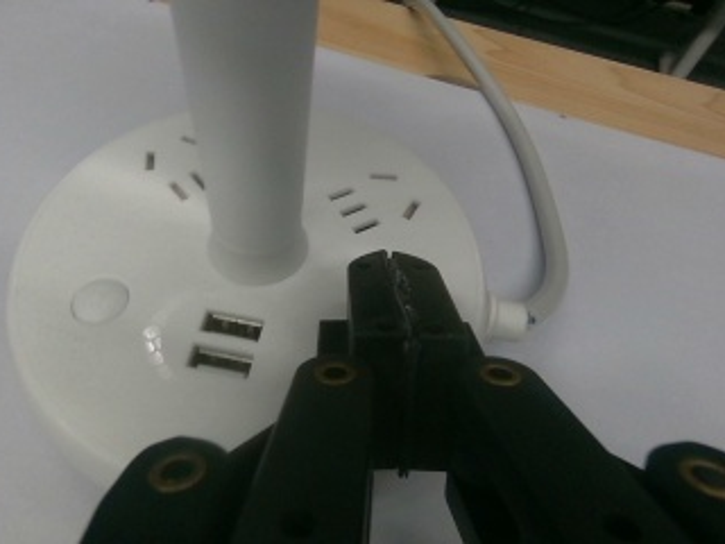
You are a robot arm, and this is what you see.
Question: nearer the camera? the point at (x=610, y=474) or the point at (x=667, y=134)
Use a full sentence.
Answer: Weighing the point at (x=610, y=474) against the point at (x=667, y=134) for camera distance, the nearer is the point at (x=610, y=474).

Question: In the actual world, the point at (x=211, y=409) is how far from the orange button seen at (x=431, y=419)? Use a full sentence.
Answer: This photo doesn't show any orange button.

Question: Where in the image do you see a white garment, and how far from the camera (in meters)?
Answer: I can't answer that: there isn't a white garment in the photo.

